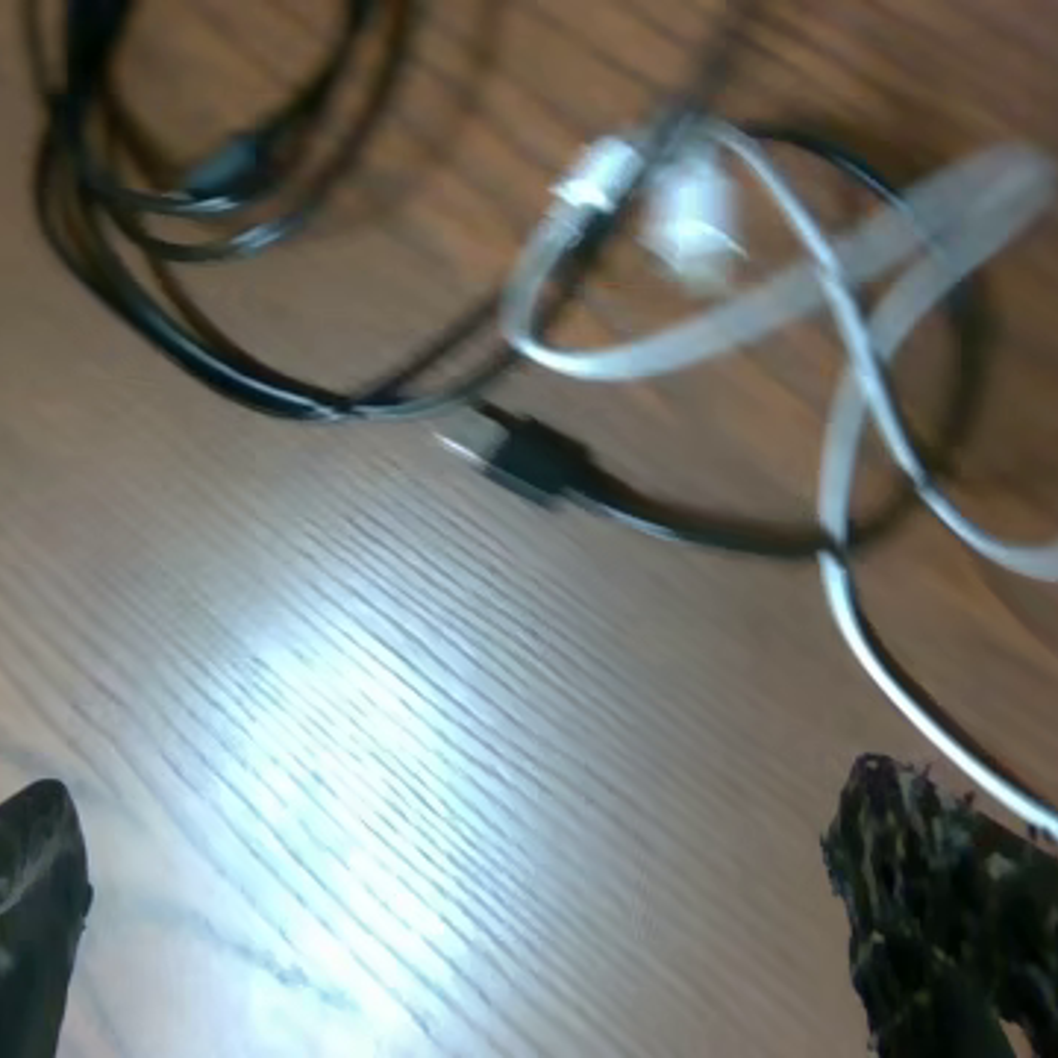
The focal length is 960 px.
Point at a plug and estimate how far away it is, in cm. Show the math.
Position in the image: (689, 230)
Endpoints: (681, 153), (699, 296)
Size in the image = sqrt((699 - 681)^2 + (296 - 153)^2) = 144 px
Physical size: about 3.3 cm
Depth = focal length * physical size / size in the image = 960 * 3.3 / 144 = 22.0 cm
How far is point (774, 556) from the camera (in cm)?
21.9
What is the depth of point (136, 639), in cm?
27.6
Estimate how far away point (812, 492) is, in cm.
21.6
